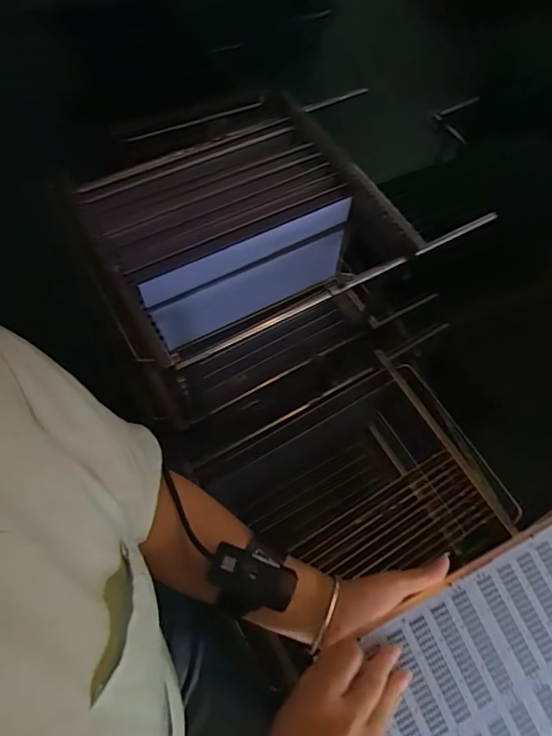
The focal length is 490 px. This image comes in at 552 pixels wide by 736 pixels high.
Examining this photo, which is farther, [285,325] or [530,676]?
[285,325]

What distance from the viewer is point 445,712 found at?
0.422 metres

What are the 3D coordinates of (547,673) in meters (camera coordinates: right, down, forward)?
(0.245, 0.275, 0.443)

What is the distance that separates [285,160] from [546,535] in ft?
2.108

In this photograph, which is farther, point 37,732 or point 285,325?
point 285,325

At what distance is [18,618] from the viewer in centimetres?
22.7

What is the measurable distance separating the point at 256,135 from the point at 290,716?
0.781 metres

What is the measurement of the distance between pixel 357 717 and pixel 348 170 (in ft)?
2.353

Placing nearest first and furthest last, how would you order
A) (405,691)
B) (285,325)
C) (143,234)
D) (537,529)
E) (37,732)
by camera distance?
(37,732), (405,691), (537,529), (143,234), (285,325)

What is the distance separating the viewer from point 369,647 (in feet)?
1.383

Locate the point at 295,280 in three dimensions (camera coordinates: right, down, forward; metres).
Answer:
(0.036, -0.155, 0.877)

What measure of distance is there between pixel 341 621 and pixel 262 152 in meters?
0.681

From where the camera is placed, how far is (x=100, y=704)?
254mm

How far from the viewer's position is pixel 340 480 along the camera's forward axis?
106.4 cm

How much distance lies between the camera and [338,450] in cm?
107.4

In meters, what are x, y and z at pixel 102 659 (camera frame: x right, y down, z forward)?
(-0.091, 0.153, 0.259)

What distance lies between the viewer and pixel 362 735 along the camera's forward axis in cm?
34.3

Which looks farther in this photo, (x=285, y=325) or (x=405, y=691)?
(x=285, y=325)

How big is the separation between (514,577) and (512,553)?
0.072 ft

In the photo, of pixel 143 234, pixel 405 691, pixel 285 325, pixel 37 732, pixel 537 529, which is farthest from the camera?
pixel 285 325

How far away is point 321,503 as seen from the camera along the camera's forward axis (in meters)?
1.051

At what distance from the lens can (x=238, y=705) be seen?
23.62 inches

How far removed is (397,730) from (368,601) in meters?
0.102
